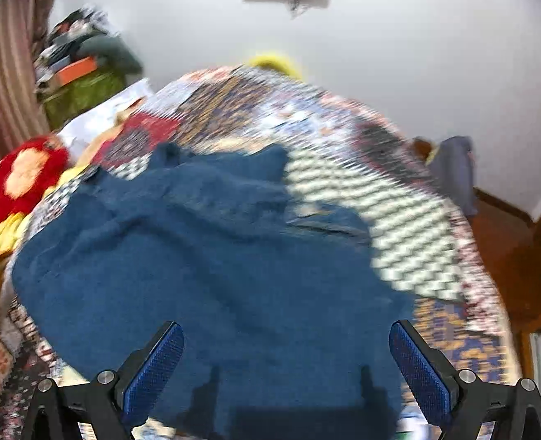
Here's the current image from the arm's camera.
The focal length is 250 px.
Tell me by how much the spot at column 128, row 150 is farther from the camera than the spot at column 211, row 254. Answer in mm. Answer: 232 mm
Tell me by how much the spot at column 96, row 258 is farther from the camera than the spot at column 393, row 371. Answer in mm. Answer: 77 mm
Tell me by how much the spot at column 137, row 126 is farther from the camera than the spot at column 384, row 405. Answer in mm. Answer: 345 mm
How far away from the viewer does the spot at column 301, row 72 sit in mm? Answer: 1187 mm
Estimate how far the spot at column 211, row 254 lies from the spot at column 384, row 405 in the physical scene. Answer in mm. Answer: 203 mm
